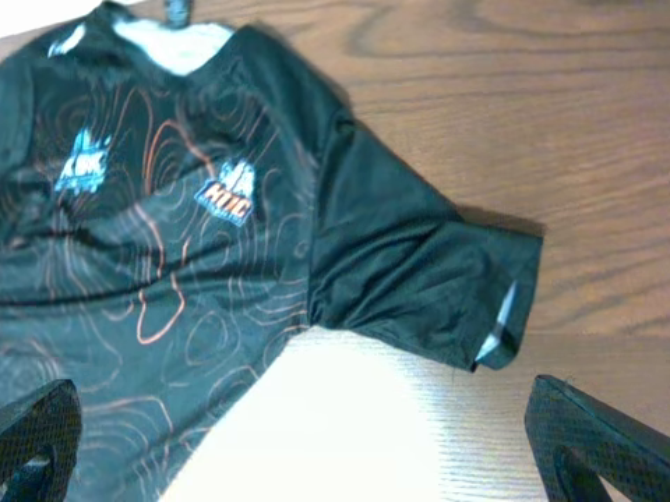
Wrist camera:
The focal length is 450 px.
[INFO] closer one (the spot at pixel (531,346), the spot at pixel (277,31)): The spot at pixel (531,346)
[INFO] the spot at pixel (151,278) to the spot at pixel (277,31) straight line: 0.28 m
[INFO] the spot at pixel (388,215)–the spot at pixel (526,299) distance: 0.13 m
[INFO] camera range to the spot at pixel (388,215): 0.40 m
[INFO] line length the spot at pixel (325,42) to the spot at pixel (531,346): 0.32 m
